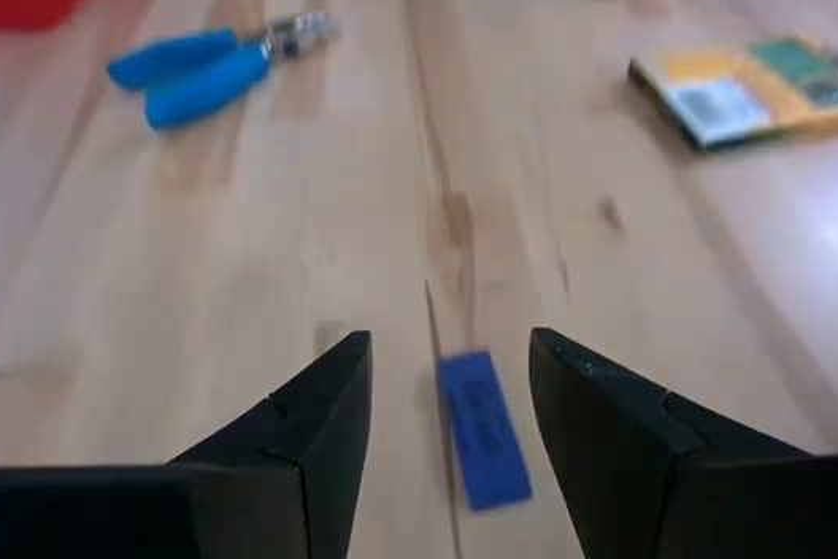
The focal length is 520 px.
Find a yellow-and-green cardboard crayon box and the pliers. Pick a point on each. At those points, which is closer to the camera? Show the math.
Yellow-and-green cardboard crayon box: at (780, 88), depth ~ 26.6 cm
Pliers: at (189, 69), depth ~ 30.5 cm
Compare the depths: 26.6 < 30.5
Closer: yellow-and-green cardboard crayon box
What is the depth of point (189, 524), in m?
0.036
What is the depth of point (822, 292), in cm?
20.1
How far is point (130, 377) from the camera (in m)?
0.191
